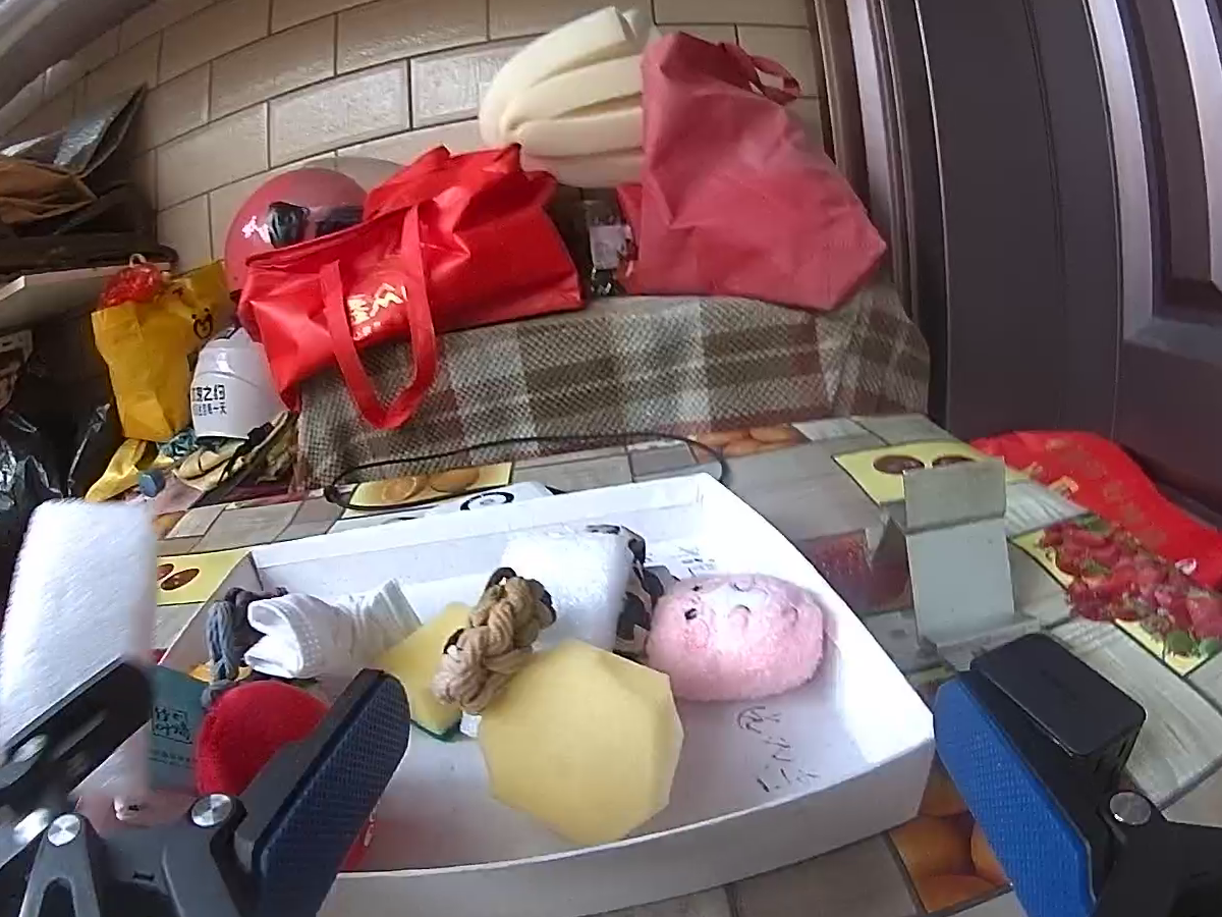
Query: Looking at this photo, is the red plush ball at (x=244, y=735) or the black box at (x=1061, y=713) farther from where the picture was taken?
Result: black box
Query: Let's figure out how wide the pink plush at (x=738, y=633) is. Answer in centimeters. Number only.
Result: 7.1
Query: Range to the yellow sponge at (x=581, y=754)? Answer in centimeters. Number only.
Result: 17.9
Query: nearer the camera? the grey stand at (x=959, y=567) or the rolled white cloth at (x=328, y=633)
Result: rolled white cloth
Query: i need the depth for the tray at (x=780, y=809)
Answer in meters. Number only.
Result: 0.154
